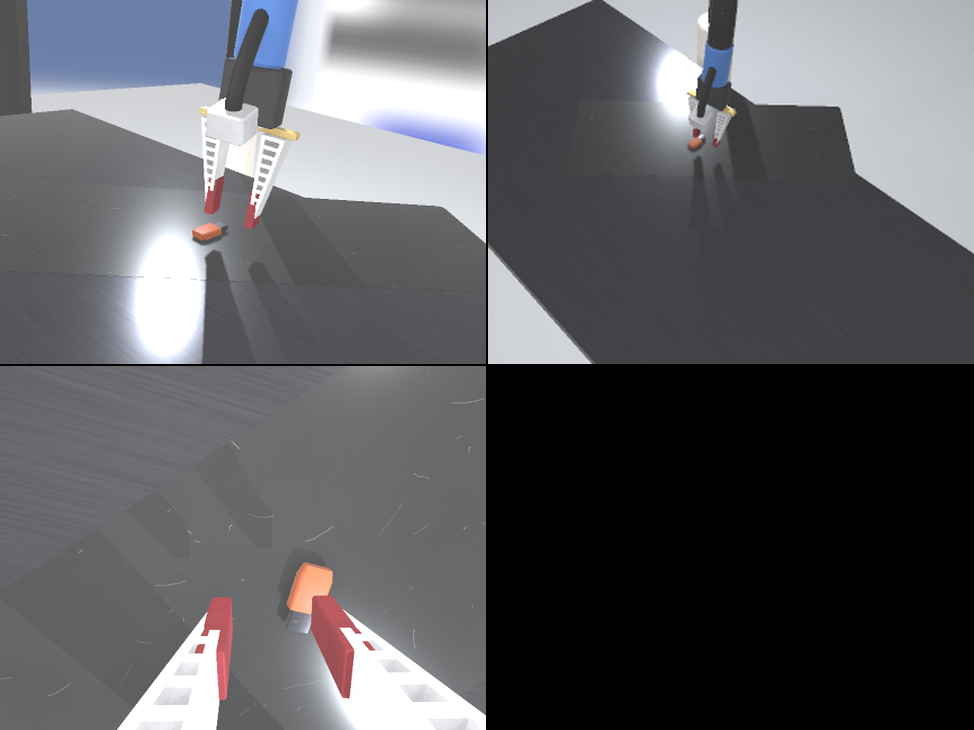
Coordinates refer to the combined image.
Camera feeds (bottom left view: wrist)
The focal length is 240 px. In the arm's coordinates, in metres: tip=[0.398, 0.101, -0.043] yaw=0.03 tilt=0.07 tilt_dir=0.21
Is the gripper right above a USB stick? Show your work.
USB stick: at (303, 593)
Spot straight below the gripper: (263, 590)
Gap right in the picture: about 0.019 m
Gap up in the picture: about 0.001 m
Picture right, in the arm's axes = (cos(yaw), sin(yaw)) = (cos(0.03), sin(0.03)) = (1.000, 0.030)
Picture up, in the arm's axes = (-sin(yaw), cos(yaw)) = (-0.030, 1.000)
Move = gap right * picture right + gap up * picture up = 0.019 * (1.000, 0.030) + 0.001 * (-0.030, 1.000) = (0.019, 0.002) m
Target = tip + move = (0.398, 0.101) + (0.019, 0.002) = (0.417, 0.103) m
Distance to move = sqrt(0.019^2 + 0.002^2) = 0.019 m
Lined up (within 0.02 m)? 0.019 < 0.02, so yes
